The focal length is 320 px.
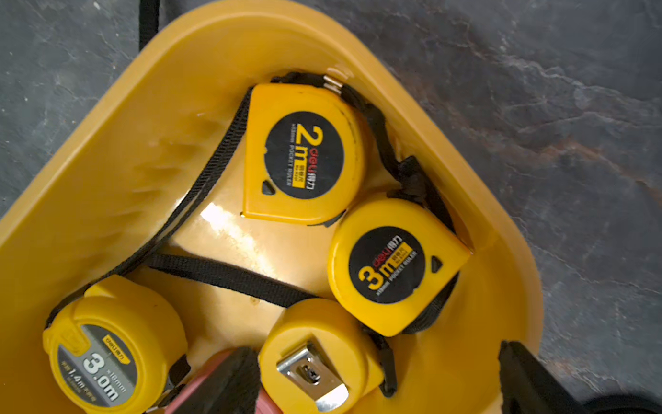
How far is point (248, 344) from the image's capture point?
196mm

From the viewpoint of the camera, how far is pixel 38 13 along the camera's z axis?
186 mm

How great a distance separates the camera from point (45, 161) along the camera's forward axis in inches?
7.92

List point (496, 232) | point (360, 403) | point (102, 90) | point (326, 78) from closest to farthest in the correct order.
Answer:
point (496, 232) → point (326, 78) → point (360, 403) → point (102, 90)

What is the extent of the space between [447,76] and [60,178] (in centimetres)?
16.1

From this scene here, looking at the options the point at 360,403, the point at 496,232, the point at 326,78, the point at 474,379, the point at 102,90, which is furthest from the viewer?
the point at 102,90

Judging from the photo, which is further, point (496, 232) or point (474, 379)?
point (474, 379)

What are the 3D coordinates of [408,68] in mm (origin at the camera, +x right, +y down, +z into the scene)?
(40, -66, 157)

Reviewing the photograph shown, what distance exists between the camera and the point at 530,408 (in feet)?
0.241

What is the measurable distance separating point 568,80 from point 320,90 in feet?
0.403

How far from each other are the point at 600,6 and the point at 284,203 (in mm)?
174

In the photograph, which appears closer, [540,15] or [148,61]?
[148,61]

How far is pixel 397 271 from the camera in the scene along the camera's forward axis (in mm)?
147

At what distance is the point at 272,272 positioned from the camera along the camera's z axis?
7.32 inches

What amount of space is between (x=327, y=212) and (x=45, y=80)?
0.170 meters

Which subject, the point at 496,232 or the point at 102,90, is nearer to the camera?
the point at 496,232

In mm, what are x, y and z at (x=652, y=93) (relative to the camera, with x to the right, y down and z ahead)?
(159, -52, 136)

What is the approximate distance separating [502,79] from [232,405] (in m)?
0.165

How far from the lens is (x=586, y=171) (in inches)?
5.84

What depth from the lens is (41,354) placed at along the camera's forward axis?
202 millimetres

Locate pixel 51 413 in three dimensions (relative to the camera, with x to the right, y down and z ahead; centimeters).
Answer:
(-14.5, 10.2, 19.9)

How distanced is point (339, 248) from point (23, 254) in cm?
12.2

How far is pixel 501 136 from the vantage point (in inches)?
6.04
